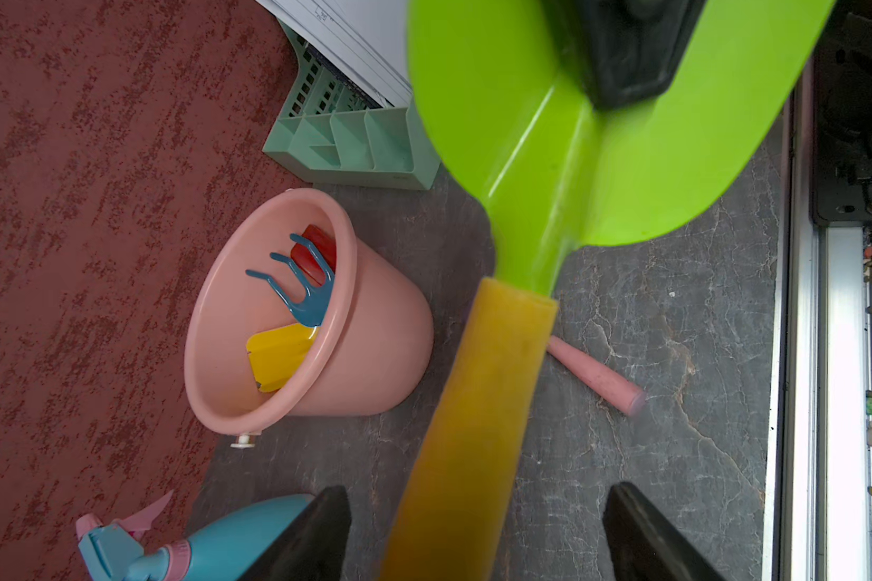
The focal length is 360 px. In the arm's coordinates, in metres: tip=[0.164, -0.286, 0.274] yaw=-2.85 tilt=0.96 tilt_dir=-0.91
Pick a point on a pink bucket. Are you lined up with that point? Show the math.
Pink bucket: pixel (366, 360)
Where the gripper would land if lowered straight down: (477, 501)
Error right in the picture ≈ -0.188 m
Error up in the picture ≈ 0.089 m
Picture right, in the arm's axes = (cos(yaw), sin(yaw)) = (cos(-2.85), sin(-2.85)) = (-0.958, -0.287)
Picture up, in the arm's axes = (-sin(yaw), cos(yaw)) = (0.287, -0.958)
Move = error right * picture right + error up * picture up = -0.188 * (-0.958, -0.287) + 0.089 * (0.287, -0.958) = (0.206, -0.031) m
New position = tip + move = (0.164, -0.286) + (0.206, -0.031) = (0.370, -0.317) m
Distance to move = sqrt(0.206^2 + (-0.031)^2) = 0.208 m
Lined up (within 0.02 m)? 0.208 >= 0.02, so no
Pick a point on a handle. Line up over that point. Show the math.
Handle: pixel (451, 514)
Where the gripper would land if lowered straight down: (477, 501)
Error right in the picture ≈ 0.010 m, ignoring height (the point only appears left of the landing spot because of the viewpoint)
Error up in the picture ≈ 0.001 m
Picture right, in the arm's axes = (cos(yaw), sin(yaw)) = (cos(-2.85), sin(-2.85)) = (-0.958, -0.287)
Picture up, in the arm's axes = (-sin(yaw), cos(yaw)) = (0.287, -0.958)
Move = error right * picture right + error up * picture up = 0.010 * (-0.958, -0.287) + 0.001 * (0.287, -0.958) = (-0.009, -0.004) m
New position = tip + move = (0.164, -0.286) + (-0.009, -0.004) = (0.155, -0.290) m
Distance to move = sqrt((-0.009)^2 + (-0.004)^2) = 0.010 m
Lined up already (within 0.02 m)? 0.010 < 0.02, so yes
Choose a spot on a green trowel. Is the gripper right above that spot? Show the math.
Green trowel: pixel (504, 40)
Where the gripper would land if lowered straight down: (477, 501)
Error right in the picture ≈ 0.034 m
Error up in the picture ≈ 0.073 m
Picture right, in the arm's axes = (cos(yaw), sin(yaw)) = (cos(-2.85), sin(-2.85)) = (-0.958, -0.287)
Picture up, in the arm's axes = (-sin(yaw), cos(yaw)) = (0.287, -0.958)
Move = error right * picture right + error up * picture up = 0.034 * (-0.958, -0.287) + 0.073 * (0.287, -0.958) = (-0.012, -0.080) m
New position = tip + move = (0.164, -0.286) + (-0.012, -0.080) = (0.152, -0.366) m
Distance to move = sqrt((-0.012)^2 + (-0.080)^2) = 0.081 m
Lined up (within 0.02 m)? 0.081 >= 0.02, so no
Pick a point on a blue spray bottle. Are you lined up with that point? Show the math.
Blue spray bottle: pixel (204, 560)
Where the gripper would land if lowered straight down: (477, 501)
Error right in the picture ≈ -0.360 m
Error up in the picture ≈ -0.072 m
Picture right, in the arm's axes = (cos(yaw), sin(yaw)) = (cos(-2.85), sin(-2.85)) = (-0.958, -0.287)
Picture up, in the arm's axes = (-sin(yaw), cos(yaw)) = (0.287, -0.958)
Move = error right * picture right + error up * picture up = -0.360 * (-0.958, -0.287) + (-0.072) * (0.287, -0.958) = (0.324, 0.172) m
New position = tip + move = (0.164, -0.286) + (0.324, 0.172) = (0.488, -0.114) m
Distance to move = sqrt(0.324^2 + 0.172^2) = 0.367 m
Lined up (within 0.02 m)? 0.367 >= 0.02, so no
